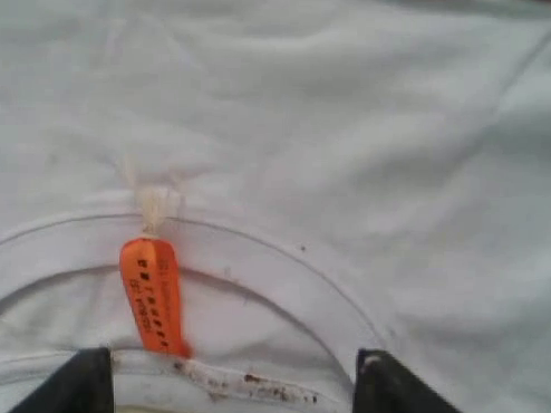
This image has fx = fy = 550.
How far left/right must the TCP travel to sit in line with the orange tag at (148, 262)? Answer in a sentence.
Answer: The lateral move that lines the hand up with the orange tag at (148, 262) is 1.2 inches left.
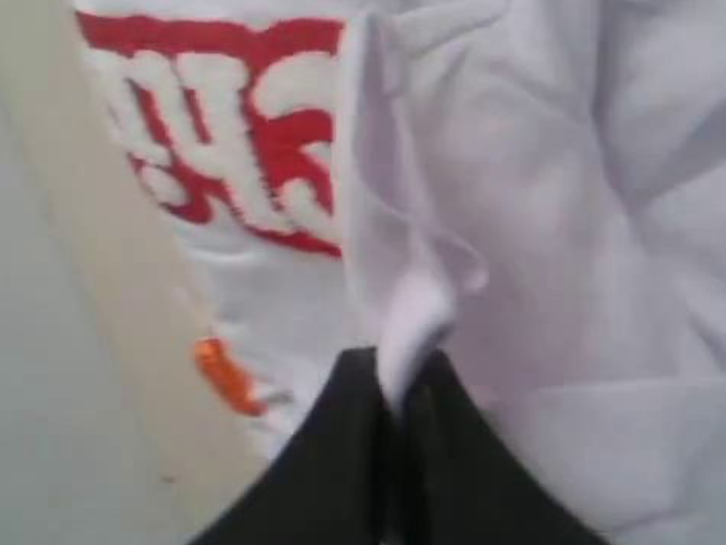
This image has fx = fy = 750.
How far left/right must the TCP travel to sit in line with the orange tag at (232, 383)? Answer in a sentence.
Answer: The lateral move that lines the hand up with the orange tag at (232, 383) is 3.2 inches left.
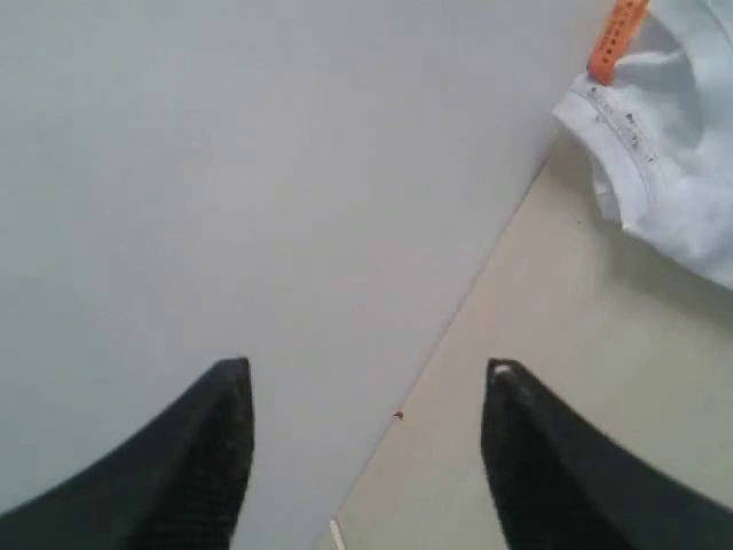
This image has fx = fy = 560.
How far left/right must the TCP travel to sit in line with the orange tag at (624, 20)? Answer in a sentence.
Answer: The lateral move that lines the hand up with the orange tag at (624, 20) is 5.9 inches right.
